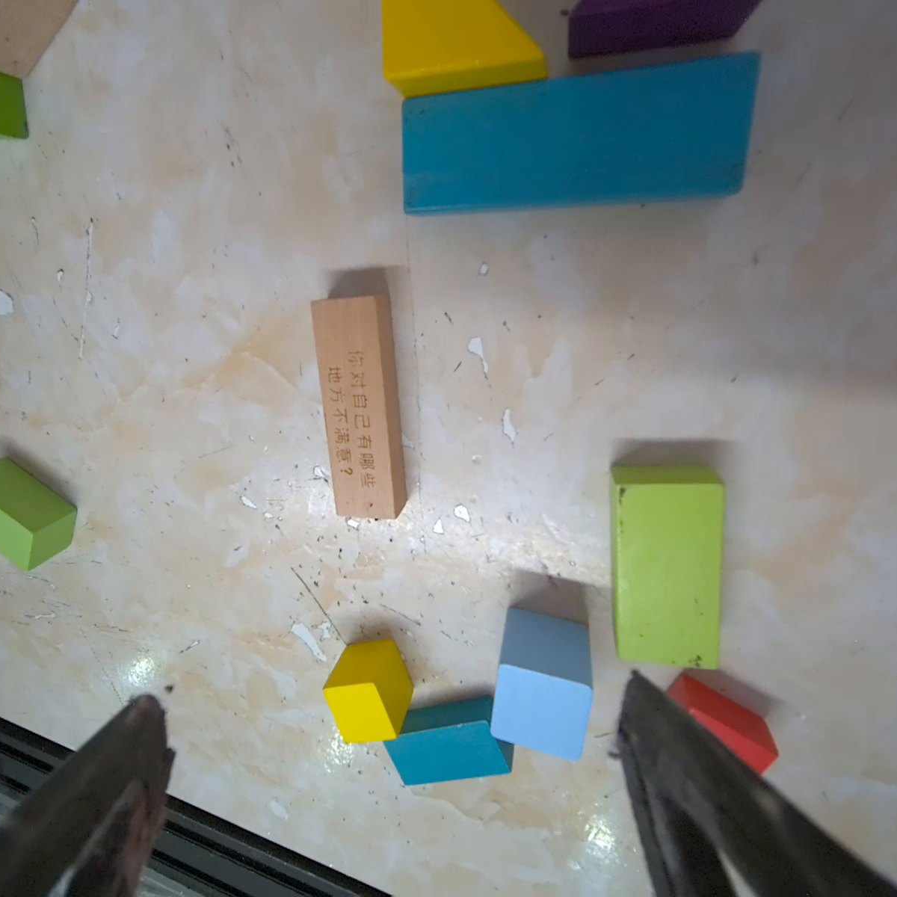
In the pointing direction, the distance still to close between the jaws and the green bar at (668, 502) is 7 centimeters.
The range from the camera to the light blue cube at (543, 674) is 17 centimeters.
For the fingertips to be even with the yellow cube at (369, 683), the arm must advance 7 centimeters.
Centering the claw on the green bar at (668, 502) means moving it 8 centimeters to the right and 0 centimeters up.
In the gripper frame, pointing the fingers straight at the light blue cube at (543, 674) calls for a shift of 5 centimeters to the right and 5 centimeters down.
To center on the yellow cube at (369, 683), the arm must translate left.
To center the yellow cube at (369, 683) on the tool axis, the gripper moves 1 centimeter to the left and 8 centimeters down.
